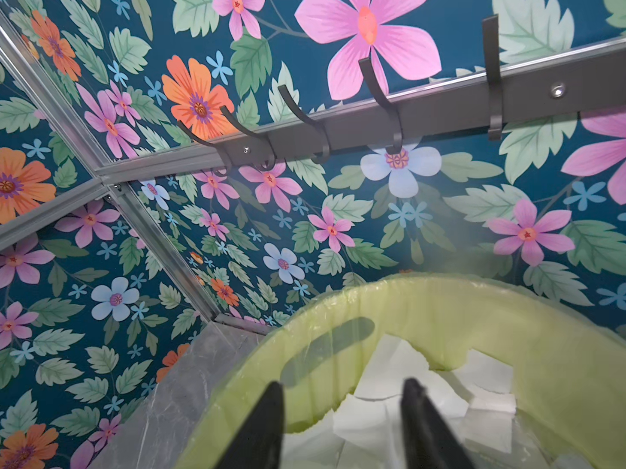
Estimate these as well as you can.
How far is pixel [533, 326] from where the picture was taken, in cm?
16.9 cm from the camera.

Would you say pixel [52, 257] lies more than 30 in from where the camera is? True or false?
false

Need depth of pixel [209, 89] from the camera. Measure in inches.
Roughly 14.6 in.

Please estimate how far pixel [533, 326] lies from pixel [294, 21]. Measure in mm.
About 302 mm apart.

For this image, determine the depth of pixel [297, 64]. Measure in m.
The camera is 0.294 m from pixel [297, 64].

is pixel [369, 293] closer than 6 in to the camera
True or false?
false

